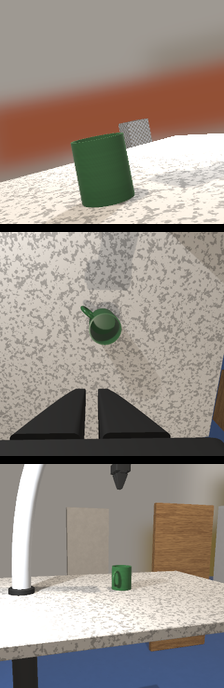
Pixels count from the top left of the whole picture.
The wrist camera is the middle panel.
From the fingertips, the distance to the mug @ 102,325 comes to 14.5 inches.
